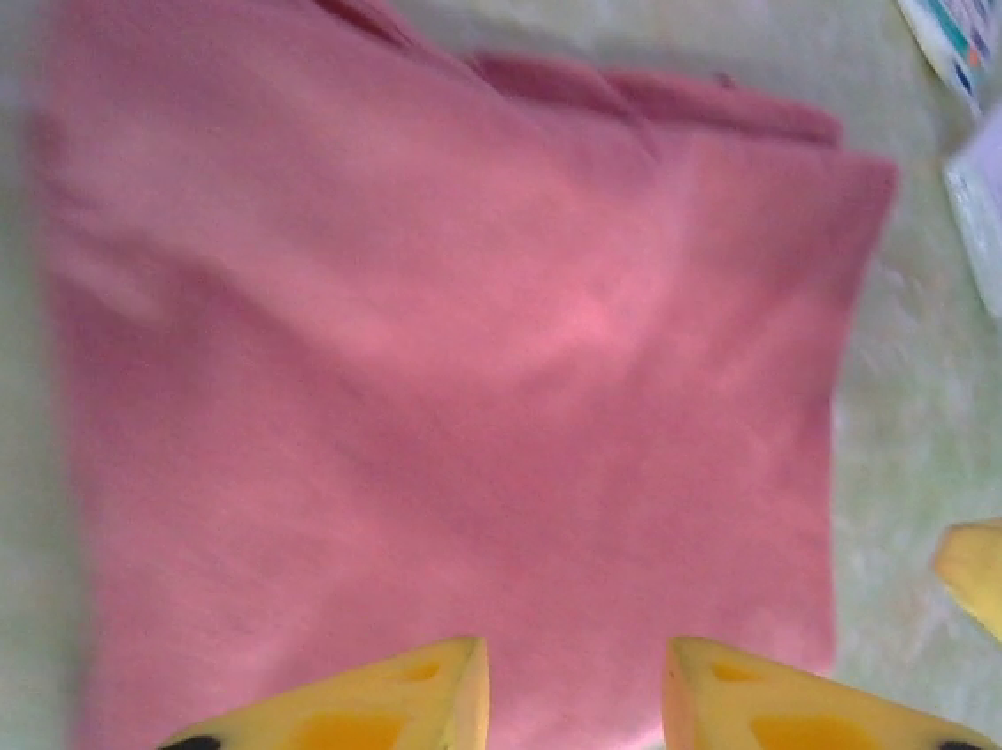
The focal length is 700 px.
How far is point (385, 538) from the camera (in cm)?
16.1
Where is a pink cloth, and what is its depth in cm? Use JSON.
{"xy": [447, 347], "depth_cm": 16.8}
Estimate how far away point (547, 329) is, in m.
0.183
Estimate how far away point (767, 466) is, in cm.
25.3
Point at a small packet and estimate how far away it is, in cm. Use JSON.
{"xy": [1001, 184], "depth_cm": 35.8}
